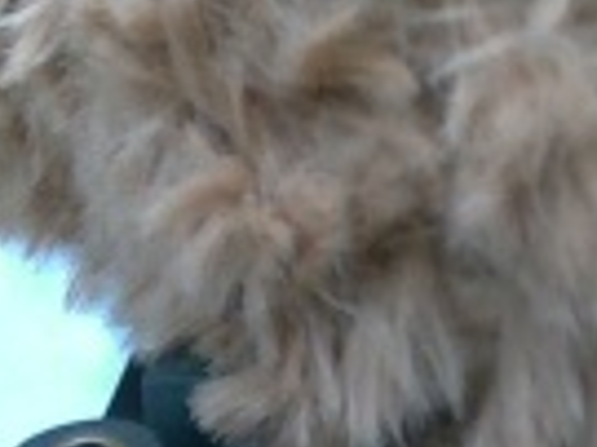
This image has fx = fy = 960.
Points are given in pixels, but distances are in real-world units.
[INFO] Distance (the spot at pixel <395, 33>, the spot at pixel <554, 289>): 20mm
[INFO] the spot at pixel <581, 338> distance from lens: 62mm
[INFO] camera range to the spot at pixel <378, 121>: 65mm
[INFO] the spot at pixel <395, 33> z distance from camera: 64mm
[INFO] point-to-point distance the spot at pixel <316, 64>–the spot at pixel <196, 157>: 11mm
